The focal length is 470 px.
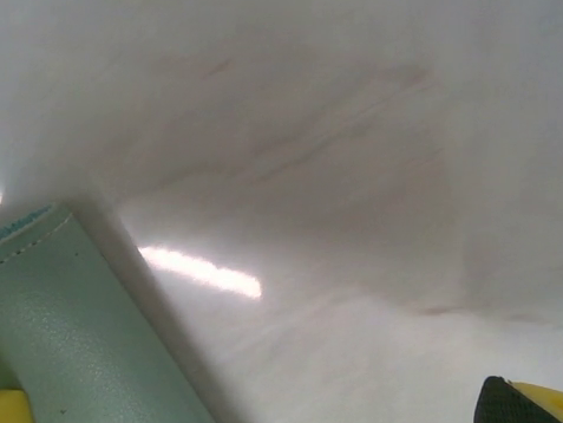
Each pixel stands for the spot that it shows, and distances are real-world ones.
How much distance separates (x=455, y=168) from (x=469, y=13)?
0.03 metres

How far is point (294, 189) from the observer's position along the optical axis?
0.306 feet

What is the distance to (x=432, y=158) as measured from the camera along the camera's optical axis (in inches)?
3.71

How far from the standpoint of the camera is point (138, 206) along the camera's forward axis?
9.1 centimetres

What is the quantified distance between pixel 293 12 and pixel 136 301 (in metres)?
0.07

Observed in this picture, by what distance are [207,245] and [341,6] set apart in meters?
0.05

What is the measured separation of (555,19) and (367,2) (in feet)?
0.11

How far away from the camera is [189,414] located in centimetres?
10.3

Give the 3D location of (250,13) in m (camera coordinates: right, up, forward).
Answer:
(-0.005, 0.033, 0.080)

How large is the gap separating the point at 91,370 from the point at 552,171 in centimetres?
10.1

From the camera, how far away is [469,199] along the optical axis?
9.9 centimetres

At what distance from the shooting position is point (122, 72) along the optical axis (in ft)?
0.27

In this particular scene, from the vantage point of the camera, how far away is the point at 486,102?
0.299 ft

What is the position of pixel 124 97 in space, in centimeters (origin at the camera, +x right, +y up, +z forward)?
(-2.8, 2.0, 8.2)

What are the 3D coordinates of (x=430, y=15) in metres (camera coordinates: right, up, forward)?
(0.026, 0.034, 0.084)

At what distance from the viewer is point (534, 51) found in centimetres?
8.8

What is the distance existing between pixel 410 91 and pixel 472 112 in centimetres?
1.3

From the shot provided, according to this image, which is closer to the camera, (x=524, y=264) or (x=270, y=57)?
(x=270, y=57)

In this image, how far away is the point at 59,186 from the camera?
0.286ft
